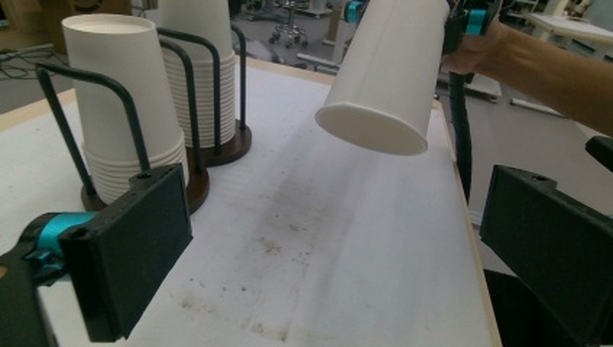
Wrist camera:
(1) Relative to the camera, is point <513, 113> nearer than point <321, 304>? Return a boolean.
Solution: false
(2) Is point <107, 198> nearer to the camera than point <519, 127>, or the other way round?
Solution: point <107, 198>
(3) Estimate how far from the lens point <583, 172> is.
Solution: 2.16 metres
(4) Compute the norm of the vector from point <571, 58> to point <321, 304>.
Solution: 0.34 metres
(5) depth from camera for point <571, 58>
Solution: 0.31 metres
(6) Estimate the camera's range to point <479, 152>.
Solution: 2.18 metres
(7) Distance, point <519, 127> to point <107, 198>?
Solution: 3.16 metres
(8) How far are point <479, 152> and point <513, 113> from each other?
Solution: 1.19 metres
